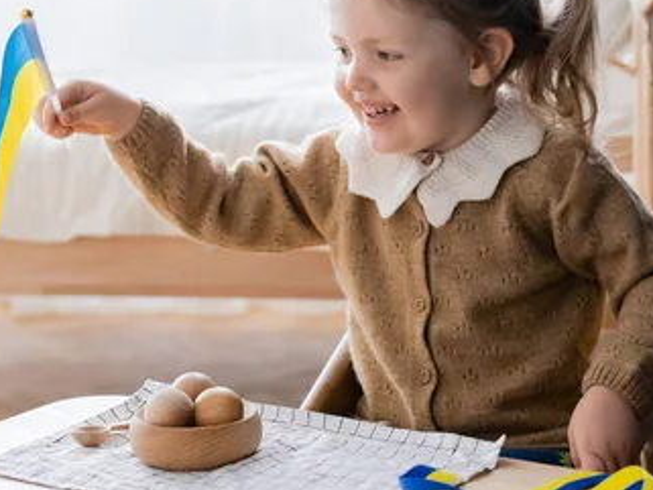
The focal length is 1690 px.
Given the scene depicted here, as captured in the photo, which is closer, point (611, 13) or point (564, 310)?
point (564, 310)

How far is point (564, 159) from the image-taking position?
126 centimetres

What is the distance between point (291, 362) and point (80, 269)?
2.28ft

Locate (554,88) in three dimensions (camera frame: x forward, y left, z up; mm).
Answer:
(1288, -175, 120)

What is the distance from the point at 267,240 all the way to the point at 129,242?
1.02 metres

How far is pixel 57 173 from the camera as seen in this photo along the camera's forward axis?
2341mm

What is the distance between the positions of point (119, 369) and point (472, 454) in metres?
1.95

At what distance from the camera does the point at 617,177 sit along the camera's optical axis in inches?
49.3

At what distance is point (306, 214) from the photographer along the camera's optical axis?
135 cm

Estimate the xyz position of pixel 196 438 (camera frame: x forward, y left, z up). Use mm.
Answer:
(1038, 80, -118)

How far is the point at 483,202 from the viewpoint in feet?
4.14

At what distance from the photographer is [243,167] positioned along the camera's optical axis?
1.34 metres

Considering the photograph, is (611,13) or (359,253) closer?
(359,253)

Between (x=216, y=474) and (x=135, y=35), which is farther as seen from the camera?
(x=135, y=35)

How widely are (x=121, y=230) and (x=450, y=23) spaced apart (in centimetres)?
117

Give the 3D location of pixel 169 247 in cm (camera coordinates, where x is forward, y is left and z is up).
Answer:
(234, 22, 0)

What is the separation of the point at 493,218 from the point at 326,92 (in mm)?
1281

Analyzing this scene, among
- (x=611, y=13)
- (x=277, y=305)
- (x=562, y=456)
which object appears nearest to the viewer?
(x=562, y=456)

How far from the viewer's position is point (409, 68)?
1.22 m

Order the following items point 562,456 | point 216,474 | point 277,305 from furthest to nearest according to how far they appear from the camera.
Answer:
point 277,305
point 562,456
point 216,474

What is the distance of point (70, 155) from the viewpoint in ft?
7.69

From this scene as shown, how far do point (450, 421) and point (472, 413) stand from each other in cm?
2

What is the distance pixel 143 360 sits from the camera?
301cm
